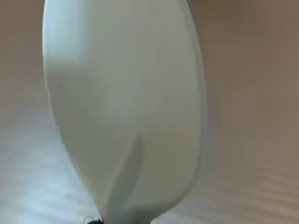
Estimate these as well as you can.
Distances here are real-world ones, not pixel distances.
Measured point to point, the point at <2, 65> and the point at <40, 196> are 8.8 cm apart.
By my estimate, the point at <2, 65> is 21.8 cm from the camera.
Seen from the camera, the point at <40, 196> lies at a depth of 23.1 cm.
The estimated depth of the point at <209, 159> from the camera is 24.4 cm.
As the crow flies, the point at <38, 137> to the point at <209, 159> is 11.2 cm.
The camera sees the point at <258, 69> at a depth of 24.0 cm.
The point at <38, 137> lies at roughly 22.6 cm from the camera.
